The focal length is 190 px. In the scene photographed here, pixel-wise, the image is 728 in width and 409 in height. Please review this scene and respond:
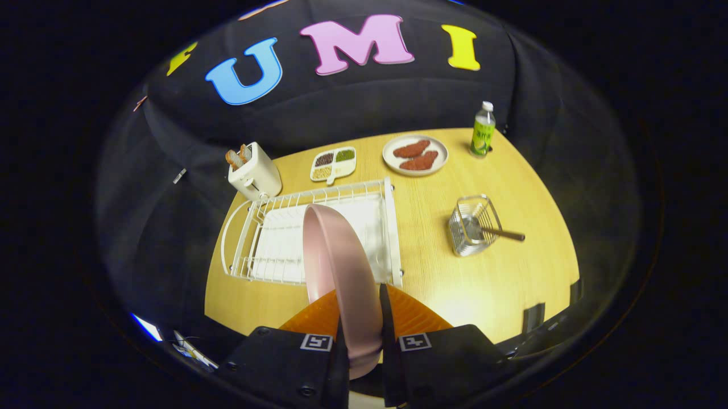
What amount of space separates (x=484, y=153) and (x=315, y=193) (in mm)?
515

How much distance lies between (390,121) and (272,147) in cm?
52.3

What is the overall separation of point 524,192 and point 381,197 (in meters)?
0.414

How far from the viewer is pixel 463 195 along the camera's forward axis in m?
0.435

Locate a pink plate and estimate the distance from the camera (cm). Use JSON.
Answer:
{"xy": [341, 255], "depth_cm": 10.0}

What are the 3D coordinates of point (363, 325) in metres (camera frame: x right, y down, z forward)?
(-0.003, 0.066, 0.078)

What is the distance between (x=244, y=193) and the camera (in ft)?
1.601

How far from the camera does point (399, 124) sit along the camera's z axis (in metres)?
0.672

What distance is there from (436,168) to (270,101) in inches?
25.45

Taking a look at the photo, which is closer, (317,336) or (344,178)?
(317,336)

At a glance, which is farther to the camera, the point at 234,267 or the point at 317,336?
the point at 234,267

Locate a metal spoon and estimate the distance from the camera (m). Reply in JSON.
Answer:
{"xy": [500, 233], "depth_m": 0.243}

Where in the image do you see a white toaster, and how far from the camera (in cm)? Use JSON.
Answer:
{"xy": [254, 171], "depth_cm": 45.3}

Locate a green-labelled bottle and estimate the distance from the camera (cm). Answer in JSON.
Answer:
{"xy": [483, 130], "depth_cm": 40.3}

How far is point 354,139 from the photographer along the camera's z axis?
2.386 ft

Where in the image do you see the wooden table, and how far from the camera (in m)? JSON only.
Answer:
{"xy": [466, 283], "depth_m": 0.306}

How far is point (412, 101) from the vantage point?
0.580 metres

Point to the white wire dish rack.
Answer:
(282, 241)

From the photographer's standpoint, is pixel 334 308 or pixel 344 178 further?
pixel 344 178

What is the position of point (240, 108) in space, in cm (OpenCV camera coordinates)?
(-50.1, -46.6, 48.2)

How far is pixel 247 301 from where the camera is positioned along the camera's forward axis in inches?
14.21

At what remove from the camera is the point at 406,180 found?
50.1 cm

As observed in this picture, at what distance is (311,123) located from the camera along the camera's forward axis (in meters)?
0.631
